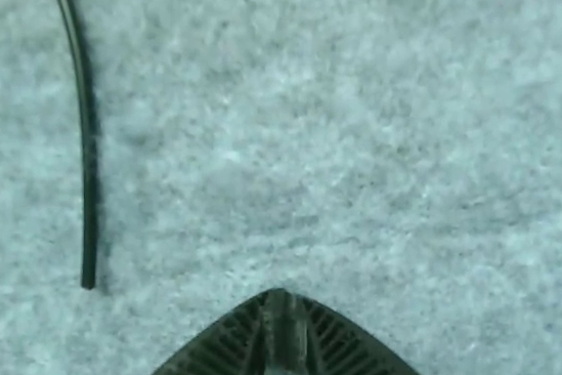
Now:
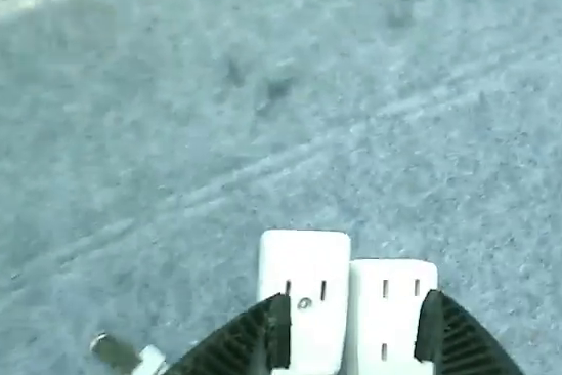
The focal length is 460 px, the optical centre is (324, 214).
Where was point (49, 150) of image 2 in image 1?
out of view
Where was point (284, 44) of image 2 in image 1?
out of view
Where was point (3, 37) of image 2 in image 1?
out of view
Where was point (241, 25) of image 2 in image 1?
out of view
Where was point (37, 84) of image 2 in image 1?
out of view
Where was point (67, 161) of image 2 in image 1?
out of view
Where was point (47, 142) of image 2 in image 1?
out of view
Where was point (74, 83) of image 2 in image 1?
out of view
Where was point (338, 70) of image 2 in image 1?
out of view
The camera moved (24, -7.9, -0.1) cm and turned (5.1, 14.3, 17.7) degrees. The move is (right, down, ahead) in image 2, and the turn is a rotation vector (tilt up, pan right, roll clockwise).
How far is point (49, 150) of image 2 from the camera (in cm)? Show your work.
In image 1: out of view, so can't triangulate
Depth by eye ≈ 15.7 cm
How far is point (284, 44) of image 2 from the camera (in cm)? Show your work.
In image 1: out of view, so can't triangulate
Depth by eye ≈ 17.7 cm
